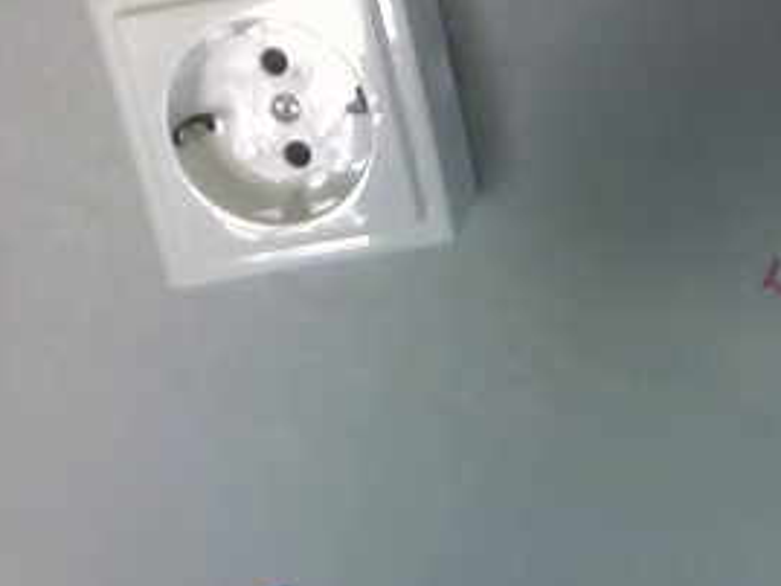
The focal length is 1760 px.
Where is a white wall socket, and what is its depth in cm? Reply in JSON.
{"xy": [285, 85], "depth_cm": 36.5}
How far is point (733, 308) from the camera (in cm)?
41.9
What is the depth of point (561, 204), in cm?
40.9
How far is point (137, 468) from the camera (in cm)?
43.4
